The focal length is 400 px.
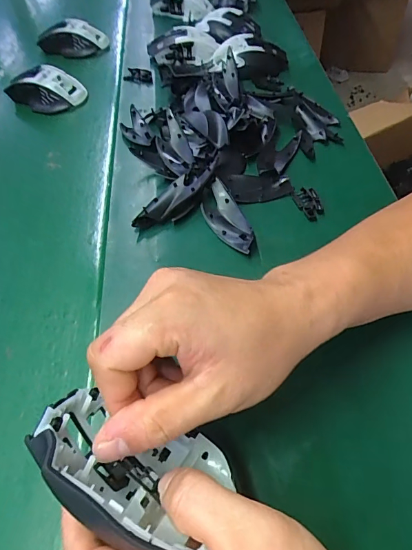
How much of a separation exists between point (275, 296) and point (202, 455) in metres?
0.101

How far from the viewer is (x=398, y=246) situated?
27.4 centimetres

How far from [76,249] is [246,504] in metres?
0.283

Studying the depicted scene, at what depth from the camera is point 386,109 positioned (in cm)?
111.2

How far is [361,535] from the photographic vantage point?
239 millimetres

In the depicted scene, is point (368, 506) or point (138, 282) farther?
point (138, 282)

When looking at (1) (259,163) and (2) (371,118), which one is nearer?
(1) (259,163)

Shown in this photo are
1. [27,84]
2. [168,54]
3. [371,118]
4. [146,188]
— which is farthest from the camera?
[371,118]

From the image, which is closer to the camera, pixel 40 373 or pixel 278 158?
pixel 40 373

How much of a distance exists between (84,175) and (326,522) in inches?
15.92

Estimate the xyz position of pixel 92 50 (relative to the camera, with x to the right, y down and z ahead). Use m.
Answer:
(-0.177, -0.350, 0.618)

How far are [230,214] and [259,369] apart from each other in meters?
0.210

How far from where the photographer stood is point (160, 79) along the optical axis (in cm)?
53.3

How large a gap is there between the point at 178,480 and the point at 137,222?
24.8 cm

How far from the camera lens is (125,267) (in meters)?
0.365

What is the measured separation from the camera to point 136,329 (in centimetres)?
19.3

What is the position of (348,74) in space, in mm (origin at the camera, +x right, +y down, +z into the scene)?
(649, -908, 1796)

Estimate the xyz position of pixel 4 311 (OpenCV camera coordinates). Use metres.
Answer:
(-0.179, 0.033, 0.352)

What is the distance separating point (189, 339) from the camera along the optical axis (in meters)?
0.195

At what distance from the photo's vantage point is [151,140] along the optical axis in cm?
44.5

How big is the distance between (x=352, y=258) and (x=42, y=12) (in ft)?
4.194

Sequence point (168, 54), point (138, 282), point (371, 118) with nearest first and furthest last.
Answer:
point (138, 282) < point (168, 54) < point (371, 118)

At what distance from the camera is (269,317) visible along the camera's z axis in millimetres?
216
